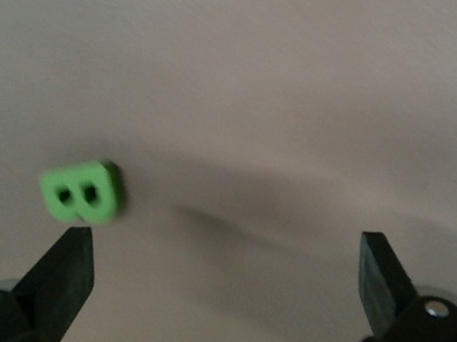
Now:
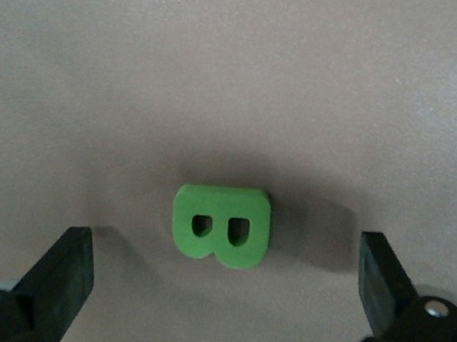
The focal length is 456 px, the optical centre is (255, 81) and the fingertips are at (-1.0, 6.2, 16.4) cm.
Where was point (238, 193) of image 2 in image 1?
[82, 166]
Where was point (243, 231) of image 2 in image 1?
[94, 192]
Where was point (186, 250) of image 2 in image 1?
[58, 214]
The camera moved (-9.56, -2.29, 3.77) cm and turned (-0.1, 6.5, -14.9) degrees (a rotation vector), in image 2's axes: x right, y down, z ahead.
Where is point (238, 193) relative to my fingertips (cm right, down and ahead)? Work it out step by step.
Same point in image 1: (82, 166)
Lens distortion: small
Without the rotation = (82, 166) rotated by (0.1, -6.5, 14.9) degrees = (3, 113)
Parallax in x = 3 - 238 = -235 px
Pixels from centre = 3 - 255 = -252 px
Depth = (focal length · move right - pixels from centre · move ahead) / parallax = (456 · (-9.56) - (-252) · 3.77) / (-235) = (-4359.36 - (-950.04)) / (-235) = -3409.32 / (-235) = 14.5 cm
Right of the camera = (x - centre x) · depth / focal length = (238 - 255) · 14.5 / 456 = -0.5 cm
Down from the camera = (y - centre y) · depth / focal length = (193 - 81) · 14.5 / 456 = 3.6 cm
Offset = (right, down, depth) - fingertips = (-0.5, 3.6, 14.5) - (-1.0, 6.2, 16.4) = (0.5, -2.6, -1.9) cm
Between the fingers? no
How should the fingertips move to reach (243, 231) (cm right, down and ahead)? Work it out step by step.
Same point in image 1: (94, 192)
Lens distortion: small
Without the rotation = (94, 192) rotated by (0.1, -6.5, 14.9) degrees = (9, 143)
Parallax in x = 9 - 243 = -234 px
Pixels from centre = 9 - 255 = -246 px
Depth = (focal length · move right - pixels from centre · move ahead) / parallax = (456 · (-9.56) - (-246) · 3.77) / (-234) = (-4359.36 - (-927.42)) / (-234) = -3431.94 / (-234) = 14.7 cm
Right of the camera = (x - centre x) · depth / focal length = (243 - 255) · 14.7 / 456 = -0.4 cm
Down from the camera = (y - centre y) · depth / focal length = (231 - 81) · 14.7 / 456 = 4.8 cm
Offset = (right, down, depth) - fingertips = (-0.4, 4.8, 14.7) - (-1.0, 6.2, 16.4) = (0.6, -1.4, -1.7) cm
Between the fingers? maybe
